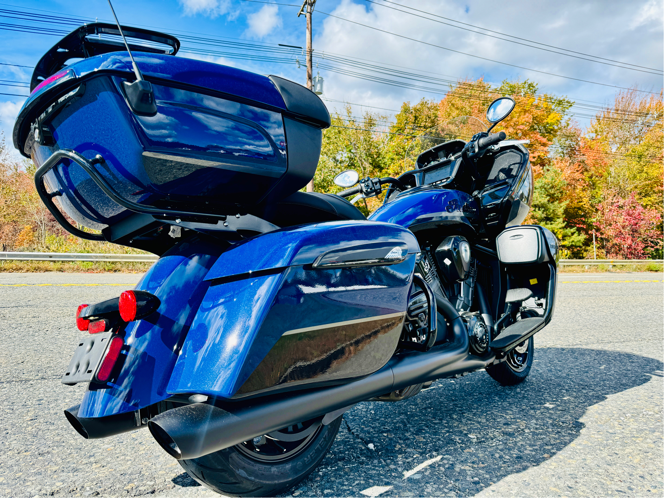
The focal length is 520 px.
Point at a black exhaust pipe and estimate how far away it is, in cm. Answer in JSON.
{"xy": [309, 404], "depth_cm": 124.7}
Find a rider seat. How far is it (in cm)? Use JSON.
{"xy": [310, 210], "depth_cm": 156.0}
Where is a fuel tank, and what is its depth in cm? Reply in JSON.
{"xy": [431, 209], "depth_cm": 202.4}
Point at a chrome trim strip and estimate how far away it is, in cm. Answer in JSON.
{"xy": [343, 323], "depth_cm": 128.7}
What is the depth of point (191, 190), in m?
1.24
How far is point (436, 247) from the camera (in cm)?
205.6
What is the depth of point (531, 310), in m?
2.28
